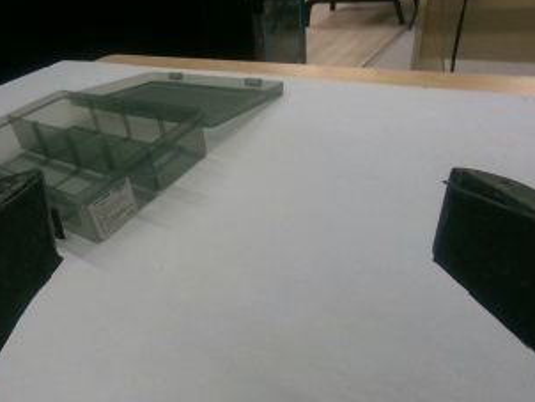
What's the minimum gripper opening that fits around the white label? 31 mm.
please estimate depth for the white label 255 mm.
